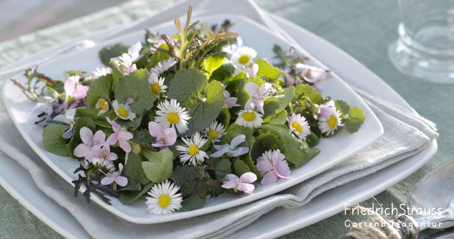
Prompt: Which has the larger depth value, the edible flower arrangement or point (263, 30)?
Response: point (263, 30)

Prompt: the camera and the green leaf @ (292, 145) less than 1000 millimetres apart? Write 1 for yes and 0 for no.
Response: 1

Prompt: So how far away from us is the pale pink flower @ (72, 93) in this picture (millimetres)?
Response: 614 millimetres

Prompt: Is the white daisy flower @ (163, 199) more remote from the camera than point (371, 36)? Write 1 for yes and 0 for no.
Response: 0

Prompt: What depth does the camera see point (12, 161) at (millimetres)?
Response: 594 millimetres

Prompt: What distance is point (254, 165) from the camera at (millimetres)?
Response: 561 millimetres

Prompt: Tell me how far it is between the pale pink flower @ (72, 93) and the edible flower arrangement @ (185, 119). Measure in millimetres.
Response: 102 millimetres

